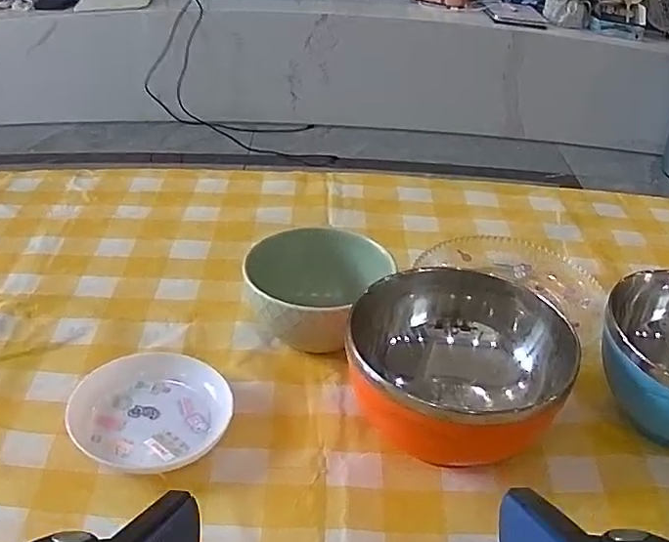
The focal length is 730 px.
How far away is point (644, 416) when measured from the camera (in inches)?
15.49

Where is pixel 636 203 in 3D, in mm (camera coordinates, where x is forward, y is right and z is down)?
(695, 305, -72)

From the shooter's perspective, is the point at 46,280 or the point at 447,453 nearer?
the point at 447,453

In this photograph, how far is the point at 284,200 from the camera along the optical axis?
2.132 feet

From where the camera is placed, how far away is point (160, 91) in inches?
71.35

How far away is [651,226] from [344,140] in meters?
1.211

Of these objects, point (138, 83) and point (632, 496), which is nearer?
point (632, 496)

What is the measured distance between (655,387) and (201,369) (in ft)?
0.869

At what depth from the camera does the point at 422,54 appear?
5.794ft

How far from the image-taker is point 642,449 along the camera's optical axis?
0.408m

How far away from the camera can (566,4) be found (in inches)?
70.64

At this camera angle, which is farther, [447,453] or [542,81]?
[542,81]

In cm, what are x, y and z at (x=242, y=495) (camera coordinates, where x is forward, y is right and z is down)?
(37.1, -4.9, 11.8)

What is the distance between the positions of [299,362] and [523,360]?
0.143 meters

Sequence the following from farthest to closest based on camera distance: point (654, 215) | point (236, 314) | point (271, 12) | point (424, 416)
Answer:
point (271, 12), point (654, 215), point (236, 314), point (424, 416)

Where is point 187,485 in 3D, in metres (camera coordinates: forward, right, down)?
(0.374, -0.079, 0.114)

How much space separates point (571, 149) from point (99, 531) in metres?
1.760

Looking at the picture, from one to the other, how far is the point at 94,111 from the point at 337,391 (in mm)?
1607

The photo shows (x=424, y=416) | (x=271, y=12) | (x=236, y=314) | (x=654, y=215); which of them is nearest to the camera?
(x=424, y=416)

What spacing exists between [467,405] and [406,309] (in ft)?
0.216

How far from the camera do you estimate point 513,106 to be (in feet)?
6.025

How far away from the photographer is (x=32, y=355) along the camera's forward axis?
0.456 metres

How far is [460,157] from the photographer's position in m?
1.766
